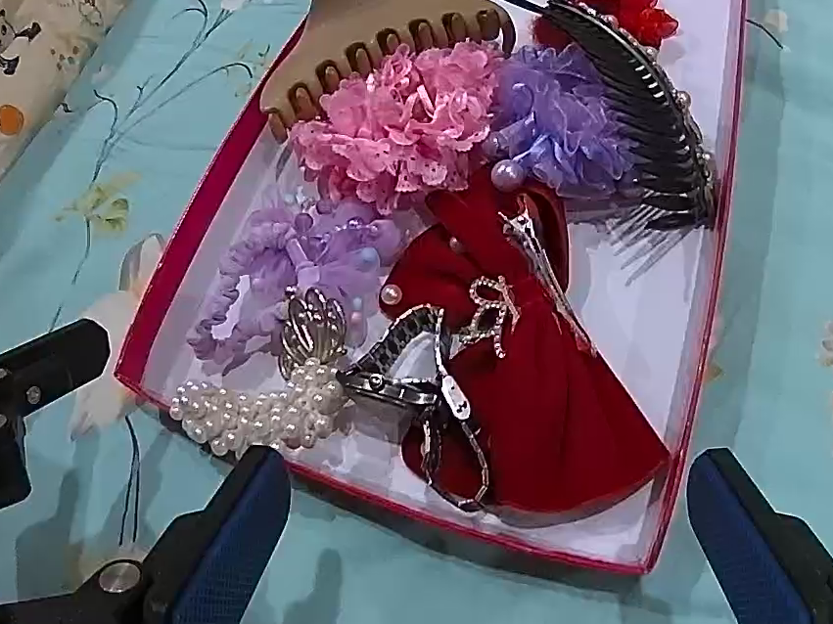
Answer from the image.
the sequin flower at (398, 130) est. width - 0.076 m
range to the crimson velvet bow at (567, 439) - 0.169 m
